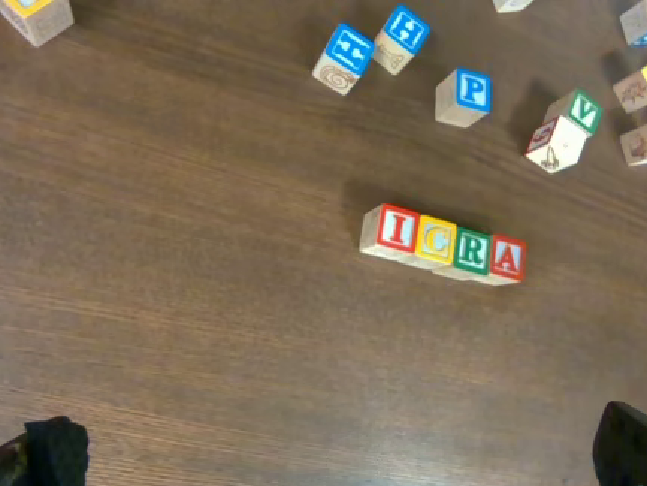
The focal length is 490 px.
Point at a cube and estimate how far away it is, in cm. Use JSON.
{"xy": [344, 60], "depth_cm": 33.5}
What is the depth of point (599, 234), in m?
0.431
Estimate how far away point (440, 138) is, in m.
0.389
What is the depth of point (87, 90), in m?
0.308
